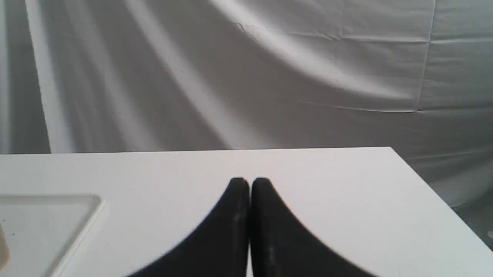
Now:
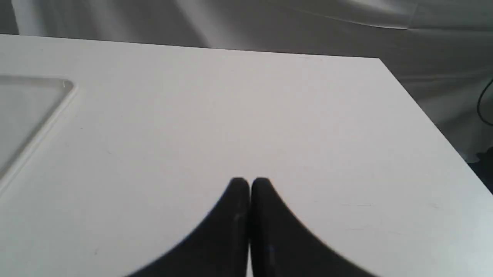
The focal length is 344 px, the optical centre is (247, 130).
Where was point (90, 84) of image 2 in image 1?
[116, 197]
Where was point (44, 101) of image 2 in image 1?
[74, 218]
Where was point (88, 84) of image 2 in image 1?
[115, 196]
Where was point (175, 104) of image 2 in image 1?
[196, 210]
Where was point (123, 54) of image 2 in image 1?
[146, 163]
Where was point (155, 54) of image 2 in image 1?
[176, 160]
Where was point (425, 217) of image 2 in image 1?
out of view
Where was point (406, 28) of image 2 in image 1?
[414, 111]
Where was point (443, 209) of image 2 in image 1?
out of view
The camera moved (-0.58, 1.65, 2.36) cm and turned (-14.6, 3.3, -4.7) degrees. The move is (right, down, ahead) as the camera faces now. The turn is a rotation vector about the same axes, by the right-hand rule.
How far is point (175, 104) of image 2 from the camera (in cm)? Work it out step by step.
Same point in image 1: (196, 210)
Lens distortion: small
Corrected for the turn = (196, 210) rotated by (14.6, -3.3, 4.7) degrees = (174, 116)
Parallax in y = 116 - 104 = 12 px
Pixels from centre = 116 - 130 = -14 px
Depth = (focal length * move down - pixels from centre * move ahead) / parallax = (344 * 1.65 - (-14) * 2.36) / 12 = (567.6 - (-33.04)) / 12 = 600.64 / 12 = 50.1 cm
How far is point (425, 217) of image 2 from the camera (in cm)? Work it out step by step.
Same point in image 1: out of view, so can't triangulate
Depth ≈ 37.5 cm
